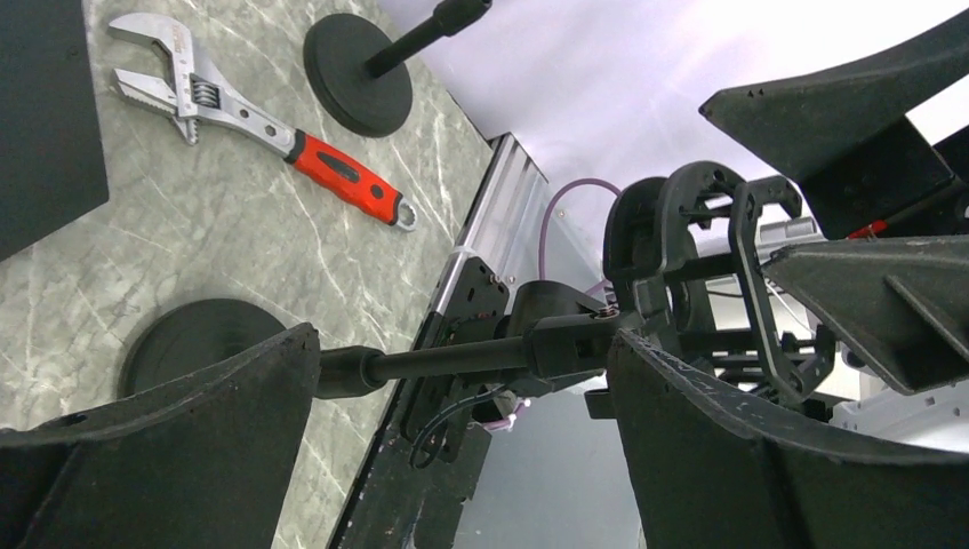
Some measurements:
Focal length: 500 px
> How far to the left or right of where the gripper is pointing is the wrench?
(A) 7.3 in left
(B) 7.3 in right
(A)
